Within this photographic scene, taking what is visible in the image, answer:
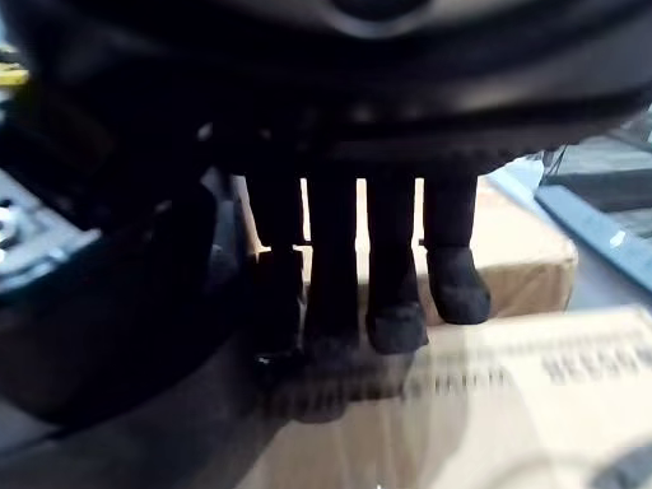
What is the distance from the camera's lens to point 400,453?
10.0 centimetres

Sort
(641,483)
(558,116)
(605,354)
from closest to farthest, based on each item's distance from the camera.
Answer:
(558,116) < (641,483) < (605,354)

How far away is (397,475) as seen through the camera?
0.095 metres

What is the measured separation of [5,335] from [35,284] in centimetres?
1.2

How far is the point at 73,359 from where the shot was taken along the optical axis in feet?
0.249

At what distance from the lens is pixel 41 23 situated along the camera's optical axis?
57 mm

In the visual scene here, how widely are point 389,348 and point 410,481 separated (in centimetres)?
3.4

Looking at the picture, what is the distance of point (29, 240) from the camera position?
2.73 inches

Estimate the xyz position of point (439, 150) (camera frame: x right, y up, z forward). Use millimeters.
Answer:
(19, 16, 65)

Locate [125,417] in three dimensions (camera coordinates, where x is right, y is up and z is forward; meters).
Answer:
(-0.042, -0.036, 0.080)

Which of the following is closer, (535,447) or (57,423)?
(57,423)

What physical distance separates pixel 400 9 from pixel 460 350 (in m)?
0.109

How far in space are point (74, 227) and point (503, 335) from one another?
0.414 ft

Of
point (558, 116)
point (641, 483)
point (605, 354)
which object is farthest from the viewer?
point (605, 354)

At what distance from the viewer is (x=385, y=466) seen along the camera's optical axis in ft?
0.319

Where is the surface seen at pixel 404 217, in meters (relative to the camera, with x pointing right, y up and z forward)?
(0.021, 0.007, 0.105)

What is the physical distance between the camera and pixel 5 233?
0.227 ft

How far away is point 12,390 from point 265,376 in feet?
0.207

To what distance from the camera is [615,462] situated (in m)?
0.093

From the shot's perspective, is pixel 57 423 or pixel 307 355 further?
pixel 307 355

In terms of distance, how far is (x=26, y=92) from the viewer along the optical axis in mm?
70
